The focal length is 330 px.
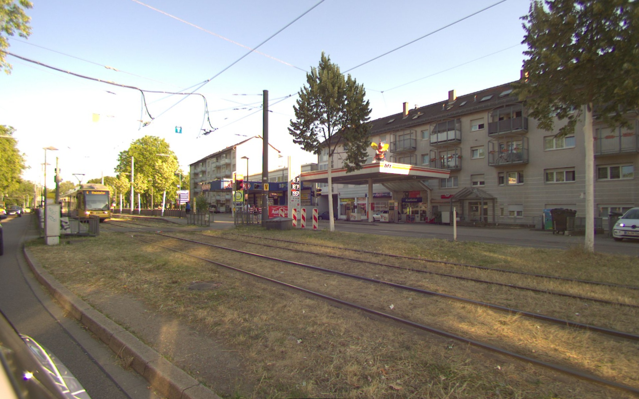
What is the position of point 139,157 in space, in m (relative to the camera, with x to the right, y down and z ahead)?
(-36.49, -8.38, 69.20)

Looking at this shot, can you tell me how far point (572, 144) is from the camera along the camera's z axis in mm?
29234

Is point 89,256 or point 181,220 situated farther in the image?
point 181,220

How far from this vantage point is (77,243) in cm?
1287

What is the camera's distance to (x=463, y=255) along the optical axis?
916 centimetres

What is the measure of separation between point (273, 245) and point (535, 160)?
29419 millimetres

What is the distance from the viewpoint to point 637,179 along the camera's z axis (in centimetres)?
2557

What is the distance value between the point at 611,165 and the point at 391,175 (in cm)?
1745

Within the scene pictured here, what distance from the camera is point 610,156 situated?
88.0 feet

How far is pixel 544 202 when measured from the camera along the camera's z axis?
30.3m

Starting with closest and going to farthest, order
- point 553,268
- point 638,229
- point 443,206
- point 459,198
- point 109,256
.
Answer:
point 553,268 < point 109,256 < point 638,229 < point 459,198 < point 443,206

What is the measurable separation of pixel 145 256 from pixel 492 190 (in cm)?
3384

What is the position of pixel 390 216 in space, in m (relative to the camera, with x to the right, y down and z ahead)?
(7.58, 1.79, 33.19)

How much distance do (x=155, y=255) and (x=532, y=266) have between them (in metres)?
9.72

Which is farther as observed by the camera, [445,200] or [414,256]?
[445,200]

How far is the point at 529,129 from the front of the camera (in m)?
31.4

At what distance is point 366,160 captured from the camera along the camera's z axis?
15.0m

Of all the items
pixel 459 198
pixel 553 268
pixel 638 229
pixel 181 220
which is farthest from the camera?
pixel 459 198

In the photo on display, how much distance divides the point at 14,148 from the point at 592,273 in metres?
87.4

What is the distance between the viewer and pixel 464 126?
36.4 m

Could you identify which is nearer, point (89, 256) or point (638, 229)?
point (89, 256)

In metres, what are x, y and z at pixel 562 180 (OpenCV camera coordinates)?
(22.21, -1.54, 29.68)

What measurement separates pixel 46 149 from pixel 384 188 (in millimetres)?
36348
